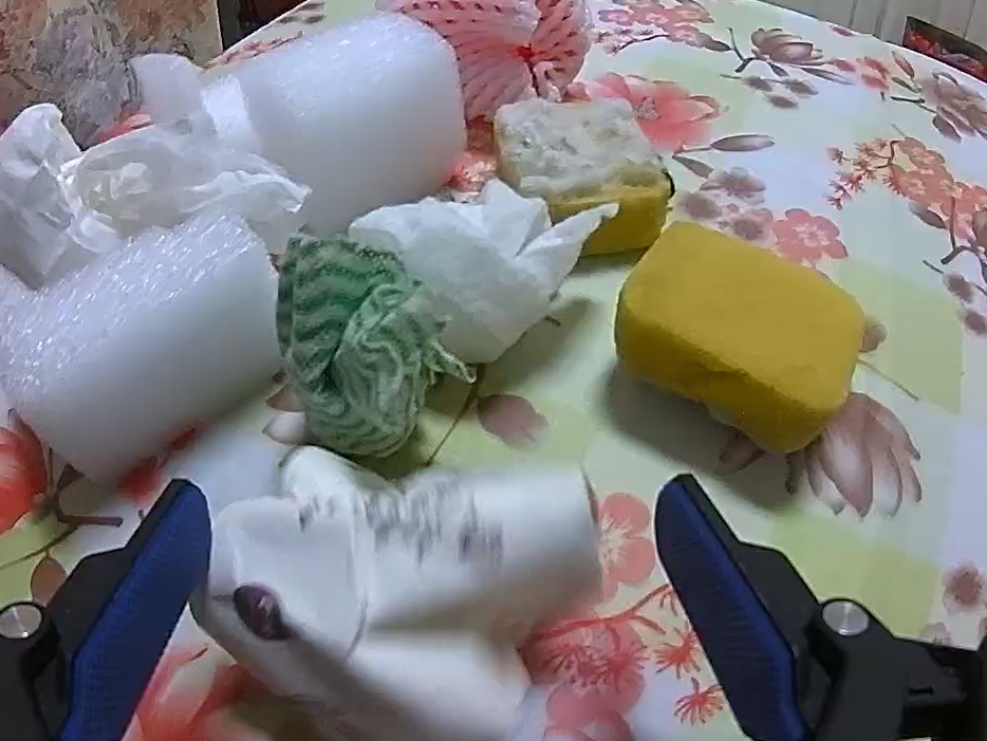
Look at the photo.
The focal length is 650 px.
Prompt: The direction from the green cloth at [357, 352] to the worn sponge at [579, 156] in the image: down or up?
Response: Up.

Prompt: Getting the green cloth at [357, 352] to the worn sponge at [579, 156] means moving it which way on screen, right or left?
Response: Right.

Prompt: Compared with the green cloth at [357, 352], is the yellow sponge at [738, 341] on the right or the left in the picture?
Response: Right.

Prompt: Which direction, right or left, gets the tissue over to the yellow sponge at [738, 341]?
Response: Right.

